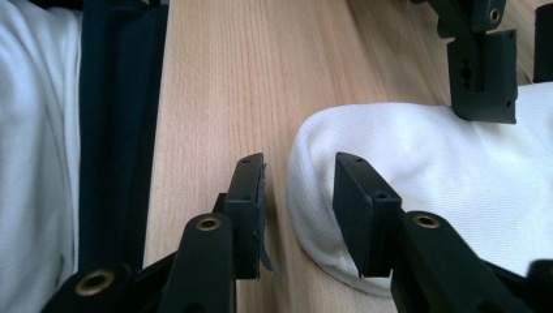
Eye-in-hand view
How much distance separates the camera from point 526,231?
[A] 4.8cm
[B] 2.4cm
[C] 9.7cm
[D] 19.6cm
[C] 9.7cm
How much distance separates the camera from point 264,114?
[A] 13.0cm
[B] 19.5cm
[A] 13.0cm
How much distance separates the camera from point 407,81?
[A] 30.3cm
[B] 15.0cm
[B] 15.0cm
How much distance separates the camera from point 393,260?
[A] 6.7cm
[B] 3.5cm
[A] 6.7cm
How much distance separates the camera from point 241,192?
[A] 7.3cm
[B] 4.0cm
[A] 7.3cm
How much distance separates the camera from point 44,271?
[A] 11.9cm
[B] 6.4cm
[A] 11.9cm
